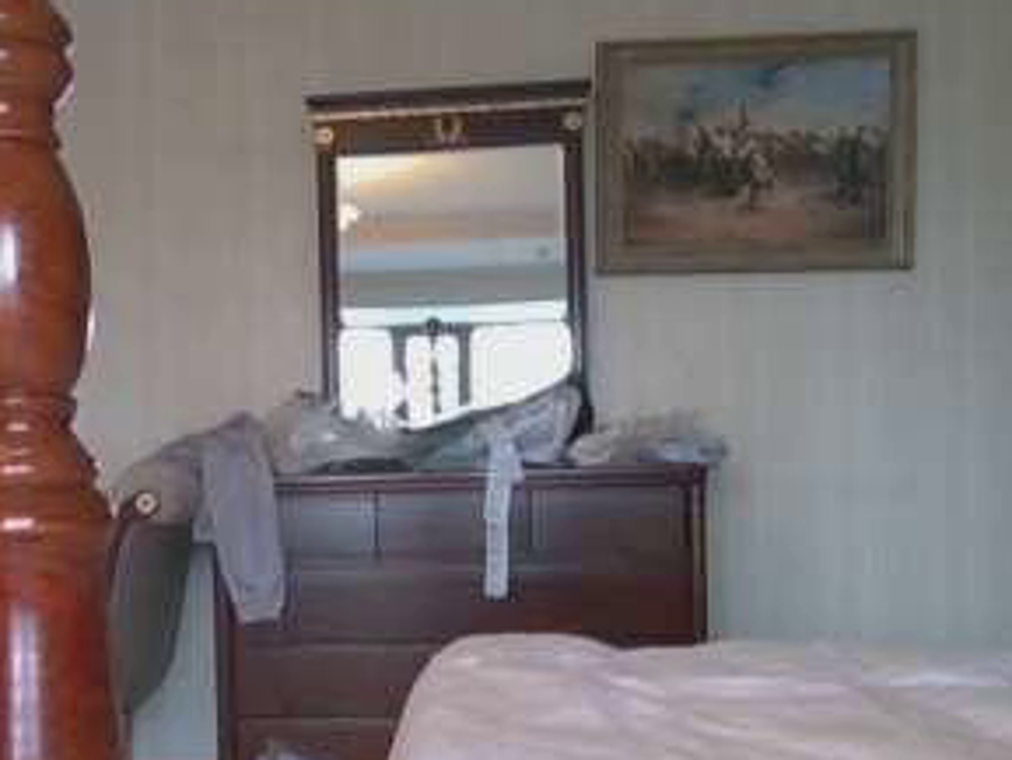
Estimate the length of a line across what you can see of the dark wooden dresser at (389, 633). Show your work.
True size ≈ 114.1 cm
Edges: (219, 641), (705, 621)
Size in the image = √((705 - 219)² + (641 - 621)²) = 486 px
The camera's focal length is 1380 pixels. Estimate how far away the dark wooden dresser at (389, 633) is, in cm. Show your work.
Distance from the camera = focal length × true size / size in the image = 1380 × 114.1 / 486 = 324.0 cm
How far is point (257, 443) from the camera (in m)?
3.311
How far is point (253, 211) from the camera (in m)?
3.780
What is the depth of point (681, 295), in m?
3.638
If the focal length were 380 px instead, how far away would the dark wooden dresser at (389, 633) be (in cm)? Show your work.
Distance from the camera = focal length × true size / size in the image = 380 × 114.1 / 486 = 89.2 cm
